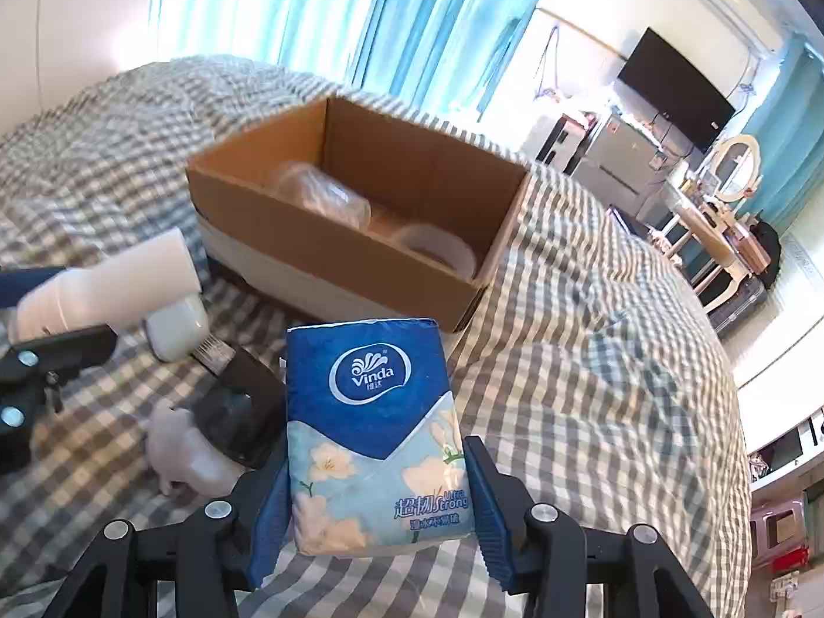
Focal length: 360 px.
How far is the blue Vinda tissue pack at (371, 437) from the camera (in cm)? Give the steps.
True size ≈ 5.0 cm
Edge pixels: (286, 446), (459, 429)
Size in the image = √((459 − 286)² + (446 − 429)²) = 174 px
Distance = focal length × true size / size in the image = 360 × 5.0 / 174 = 10.3 cm
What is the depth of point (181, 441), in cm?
17.0
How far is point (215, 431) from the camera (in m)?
0.177
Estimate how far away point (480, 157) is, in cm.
29.0
